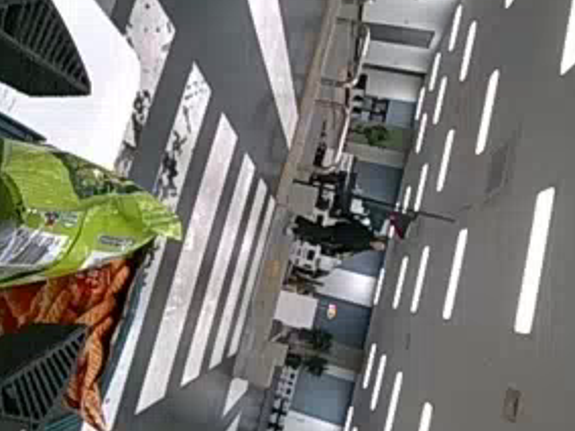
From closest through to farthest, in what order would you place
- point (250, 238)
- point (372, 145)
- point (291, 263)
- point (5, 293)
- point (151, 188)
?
1. point (5, 293)
2. point (151, 188)
3. point (250, 238)
4. point (291, 263)
5. point (372, 145)

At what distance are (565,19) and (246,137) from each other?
3556 millimetres

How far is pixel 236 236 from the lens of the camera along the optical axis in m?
4.631

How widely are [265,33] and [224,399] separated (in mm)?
4833

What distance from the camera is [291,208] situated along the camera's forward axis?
6798 mm

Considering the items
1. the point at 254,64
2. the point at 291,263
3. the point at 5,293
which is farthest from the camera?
the point at 291,263

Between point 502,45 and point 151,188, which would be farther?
point 502,45

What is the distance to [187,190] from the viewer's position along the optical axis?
2.967 meters

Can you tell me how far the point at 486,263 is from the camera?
5274 millimetres

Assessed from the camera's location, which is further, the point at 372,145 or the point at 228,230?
the point at 372,145

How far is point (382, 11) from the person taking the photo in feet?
41.534

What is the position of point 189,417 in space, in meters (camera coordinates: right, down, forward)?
(-1.012, 2.088, 4.486)

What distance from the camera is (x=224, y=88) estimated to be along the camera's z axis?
3188 millimetres

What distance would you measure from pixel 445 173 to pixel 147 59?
7.559m

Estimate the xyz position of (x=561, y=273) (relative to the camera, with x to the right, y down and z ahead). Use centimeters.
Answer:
(206.2, 43.7, 351.7)

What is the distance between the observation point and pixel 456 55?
1053.3 cm

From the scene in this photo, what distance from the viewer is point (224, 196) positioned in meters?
3.836

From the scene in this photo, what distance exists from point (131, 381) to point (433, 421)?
4.351 metres

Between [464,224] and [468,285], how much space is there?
1133 millimetres

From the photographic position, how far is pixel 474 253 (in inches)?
229.10

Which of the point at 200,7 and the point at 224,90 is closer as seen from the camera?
the point at 200,7

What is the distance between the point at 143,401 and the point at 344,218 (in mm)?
7863

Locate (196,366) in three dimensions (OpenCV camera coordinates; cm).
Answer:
(-90.2, 148.3, 426.5)
